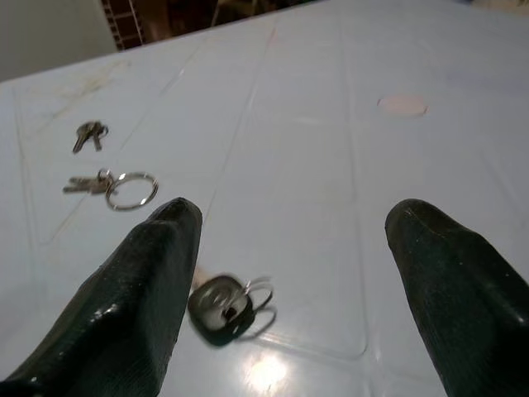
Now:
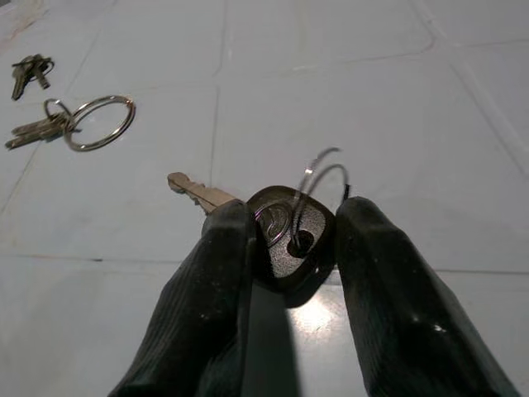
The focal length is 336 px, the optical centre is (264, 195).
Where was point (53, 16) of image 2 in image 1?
[115, 87]
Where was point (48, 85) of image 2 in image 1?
[100, 148]
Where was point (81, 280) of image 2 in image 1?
hidden
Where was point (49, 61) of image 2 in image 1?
[104, 128]
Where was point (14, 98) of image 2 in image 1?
[74, 151]
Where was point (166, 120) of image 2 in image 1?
hidden
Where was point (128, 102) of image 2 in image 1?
[154, 184]
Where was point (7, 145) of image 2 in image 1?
[64, 189]
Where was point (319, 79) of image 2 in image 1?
[281, 203]
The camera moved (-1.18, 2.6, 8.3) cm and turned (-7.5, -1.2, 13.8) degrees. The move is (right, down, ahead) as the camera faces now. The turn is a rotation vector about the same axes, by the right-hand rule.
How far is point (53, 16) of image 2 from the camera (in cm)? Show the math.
Match in image 1: (115, 87)
Lens distortion: small
With the camera's turn undone = (115, 87) rotated by (7.5, 1.2, -13.8) degrees = (89, 78)
Shift in y = 78 - 16 = 62 px
Pixels from centre = 78 - 195 = -117 px
Depth = (focal length * move down - pixels from centre * move ahead) / shift = (336 * 2.6 - (-117) * 8.3) / 62 = (873.6 - (-971.1)) / 62 = 1844.7 / 62 = 29.8 cm
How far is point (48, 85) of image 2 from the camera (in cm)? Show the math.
Match in image 1: (100, 148)
Lens distortion: small
With the camera's turn undone = (100, 148) rotated by (7.5, 1.2, -13.8) degrees = (94, 144)
Shift in y = 144 - 85 = 59 px
Pixels from centre = 144 - 195 = -51 px
Depth = (focal length * move down - pixels from centre * move ahead) / shift = (336 * 2.6 - (-51) * 8.3) / 59 = (873.6 - (-423.3)) / 59 = 1296.9 / 59 = 22.0 cm
